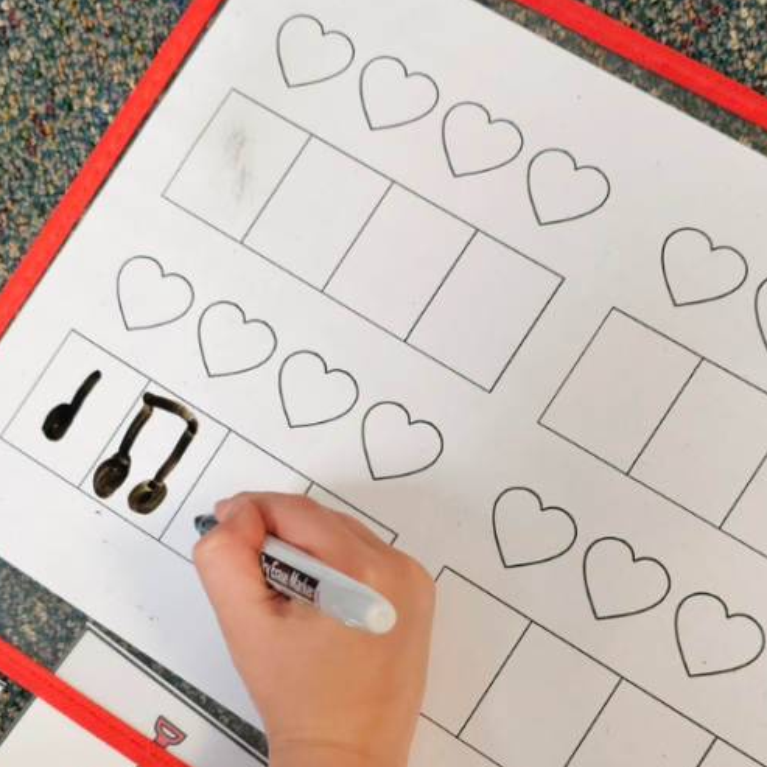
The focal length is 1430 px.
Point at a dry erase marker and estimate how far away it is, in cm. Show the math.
Pixel: (318, 584)
Opposite edges: (198, 518), (392, 626)
Apparent size = √((392 - 198)² + (626 - 518)²) = 222 px
True size ≈ 5.9 cm
Distance from the camera = focal length · true size / apparent size = 1430 · 5.9 / 222 = 38.0 cm
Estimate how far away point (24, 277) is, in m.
0.461
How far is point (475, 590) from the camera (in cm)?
43.5
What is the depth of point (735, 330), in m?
0.427
